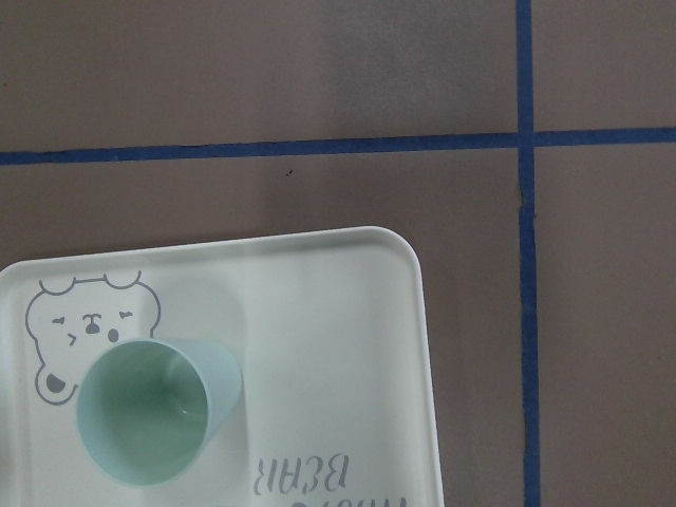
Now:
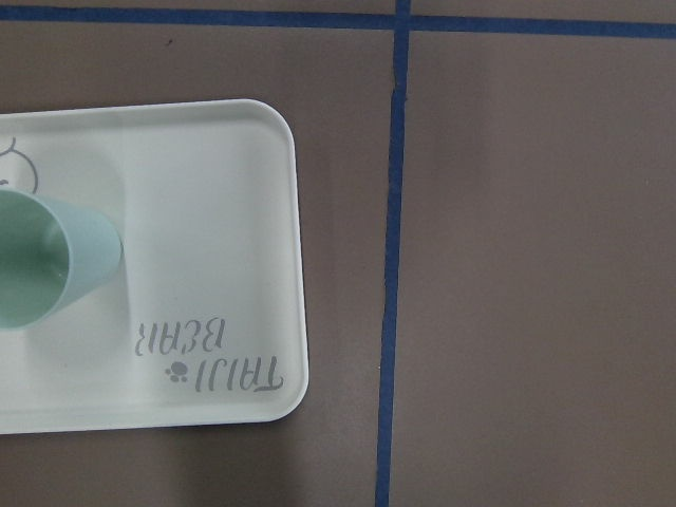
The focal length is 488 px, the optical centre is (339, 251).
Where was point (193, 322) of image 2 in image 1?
[315, 459]
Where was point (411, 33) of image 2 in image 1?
[536, 149]
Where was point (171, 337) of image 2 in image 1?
[292, 475]
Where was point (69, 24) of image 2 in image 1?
[194, 161]
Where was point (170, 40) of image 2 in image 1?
[290, 171]
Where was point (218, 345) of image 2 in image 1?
[341, 485]
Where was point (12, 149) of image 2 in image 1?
[137, 281]
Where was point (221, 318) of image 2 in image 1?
[344, 454]
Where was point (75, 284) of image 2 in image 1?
[211, 435]
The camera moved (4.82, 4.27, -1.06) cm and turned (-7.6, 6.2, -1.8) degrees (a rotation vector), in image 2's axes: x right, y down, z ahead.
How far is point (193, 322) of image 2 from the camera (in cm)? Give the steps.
Match in image 1: (315, 459)
Lens distortion: small
Without the rotation = (315, 459) rotated by (7.6, -6.2, 1.8) degrees = (258, 386)
Disparity in x = 258 - 193 = 65 px
Pixels from centre = 258 - 339 = -81 px
Depth = (focal length * move right - pixels from centre * move ahead) / disparity = (488 * 4.82 - (-81) * (-1.06)) / 65 = (2352.16 - 85.86) / 65 = 2266.3 / 65 = 34.9 cm
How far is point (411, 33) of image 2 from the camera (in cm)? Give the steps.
Match in image 1: (536, 149)
Lens distortion: small
Without the rotation = (536, 149) rotated by (7.6, -6.2, 1.8) degrees = (487, 90)
Disparity in x = 487 - 411 = 76 px
Pixels from centre = 487 - 339 = 148 px
Depth = (focal length * move right - pixels from centre * move ahead) / disparity = (488 * 4.82 - 148 * (-1.06)) / 76 = (2352.16 - (-156.88)) / 76 = 2509.04 / 76 = 33.0 cm
